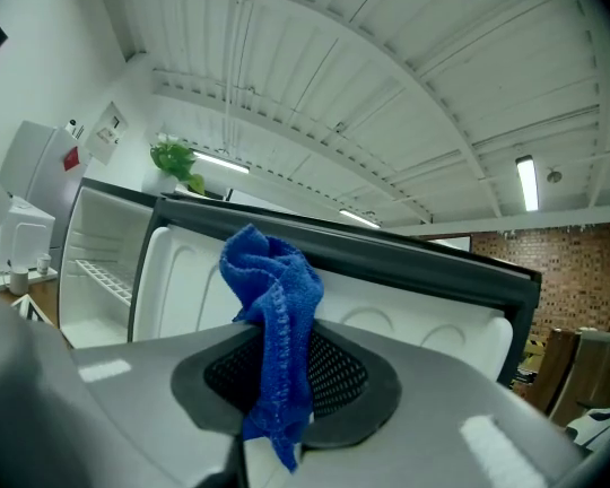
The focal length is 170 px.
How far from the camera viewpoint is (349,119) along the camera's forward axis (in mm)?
1718

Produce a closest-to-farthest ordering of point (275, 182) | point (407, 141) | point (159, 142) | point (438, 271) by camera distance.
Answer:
point (438, 271)
point (159, 142)
point (407, 141)
point (275, 182)

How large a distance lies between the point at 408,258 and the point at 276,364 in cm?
10.0

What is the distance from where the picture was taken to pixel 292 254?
0.106 meters

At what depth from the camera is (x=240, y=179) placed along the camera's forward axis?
3.775 meters

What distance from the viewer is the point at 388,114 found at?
1.490 metres

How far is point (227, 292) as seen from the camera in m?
0.141

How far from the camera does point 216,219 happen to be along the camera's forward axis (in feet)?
0.455

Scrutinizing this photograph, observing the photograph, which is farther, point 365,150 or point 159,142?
point 365,150

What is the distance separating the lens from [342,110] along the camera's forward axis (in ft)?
5.284

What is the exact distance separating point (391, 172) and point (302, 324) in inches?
119.92

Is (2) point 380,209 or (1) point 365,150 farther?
(2) point 380,209

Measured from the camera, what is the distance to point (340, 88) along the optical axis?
52.60 inches

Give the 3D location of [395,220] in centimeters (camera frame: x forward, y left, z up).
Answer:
(397.0, -225.1, 55.1)

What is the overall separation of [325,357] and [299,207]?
4.251 metres

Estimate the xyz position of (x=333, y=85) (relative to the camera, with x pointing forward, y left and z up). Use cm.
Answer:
(131.3, -31.9, 157.6)

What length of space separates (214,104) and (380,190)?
9.671 feet

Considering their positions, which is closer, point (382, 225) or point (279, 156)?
point (279, 156)

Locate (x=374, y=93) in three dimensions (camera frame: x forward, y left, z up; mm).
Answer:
(1282, -716, 1468)

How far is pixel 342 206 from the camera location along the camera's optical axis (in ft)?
13.854

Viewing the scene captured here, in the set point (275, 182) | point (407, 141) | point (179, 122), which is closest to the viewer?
point (407, 141)

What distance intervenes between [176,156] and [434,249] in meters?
0.519

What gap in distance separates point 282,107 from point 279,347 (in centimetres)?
243.2
